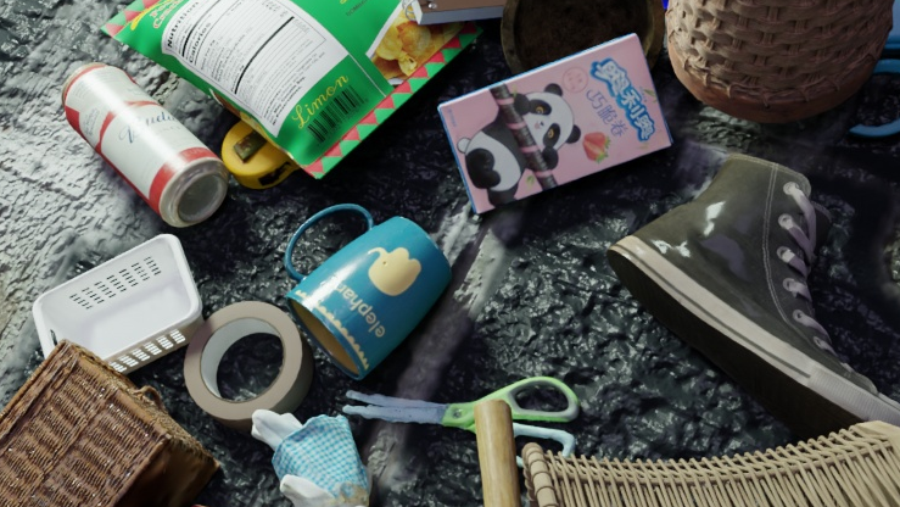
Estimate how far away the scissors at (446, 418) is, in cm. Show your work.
Edges: (346, 394), (574, 438)
Real size across the view ≈ 16.6 cm
Size in pixels = √((574 - 346)² + (438 - 394)²) = 232 px
Focal length ≈ 1120 px
Depth = focal length · real size / size in pixels = 1120 · 16.6 / 232 = 80.1 cm
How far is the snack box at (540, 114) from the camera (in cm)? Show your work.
Edges: (454, 158), (654, 86)
Real size across the view ≈ 15.8 cm
Size in pixels = √((654 - 454)² + (158 - 86)²) = 213 px
Depth = focal length · real size / size in pixels = 1120 · 15.8 / 213 = 83.1 cm
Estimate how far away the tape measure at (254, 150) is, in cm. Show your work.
Edges: (225, 135), (280, 182)
Real size across the view ≈ 6.0 cm
Size in pixels = √((280 - 225)² + (182 - 135)²) = 72 px
Depth = focal length · real size / size in pixels = 1120 · 6.0 / 72 = 93.3 cm
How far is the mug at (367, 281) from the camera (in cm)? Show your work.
Edges: (309, 336), (420, 226)
Real size across the view ≈ 11.4 cm
Size in pixels = √((420 - 309)² + (336 - 226)²) = 156 px
Depth = focal length · real size / size in pixels = 1120 · 11.4 / 156 = 81.8 cm
